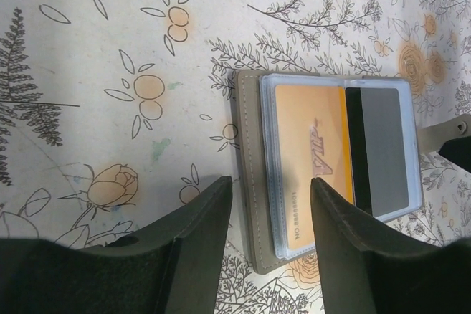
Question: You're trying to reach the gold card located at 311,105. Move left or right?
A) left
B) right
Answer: B) right

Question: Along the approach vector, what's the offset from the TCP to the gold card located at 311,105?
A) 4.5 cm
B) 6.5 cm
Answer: A) 4.5 cm

